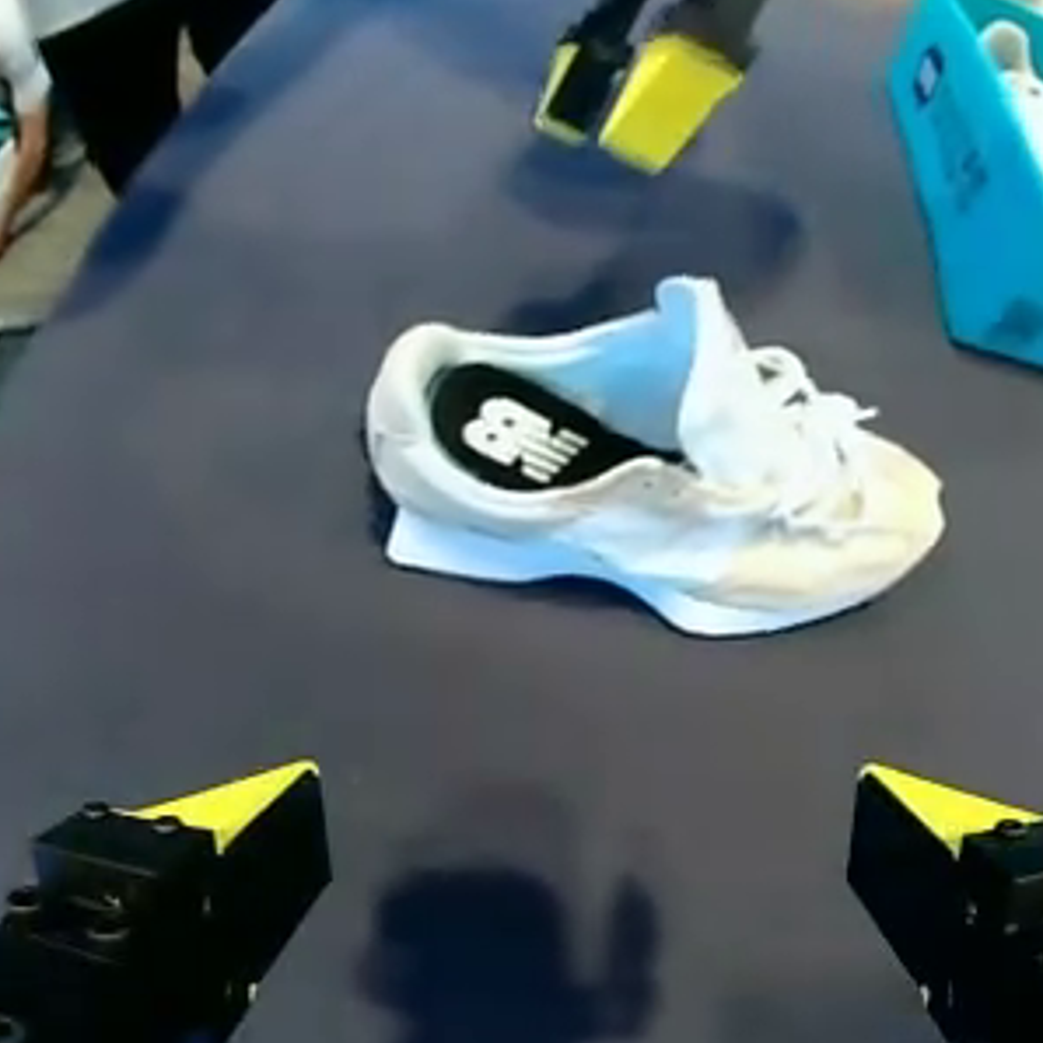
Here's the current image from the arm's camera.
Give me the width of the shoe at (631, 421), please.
6.0 in

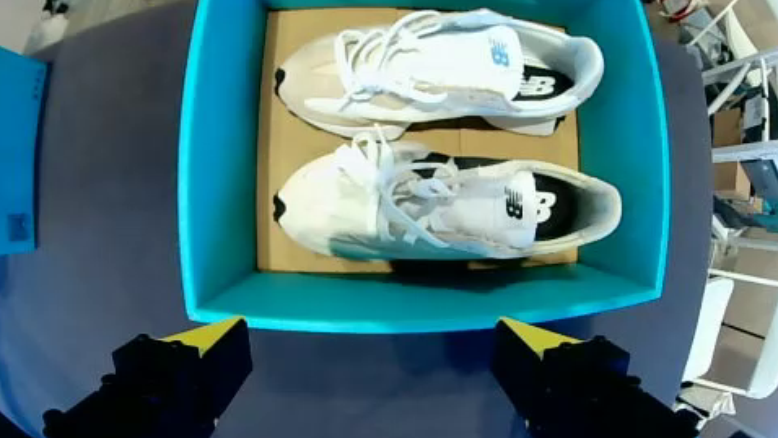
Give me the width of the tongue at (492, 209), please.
1.7 in

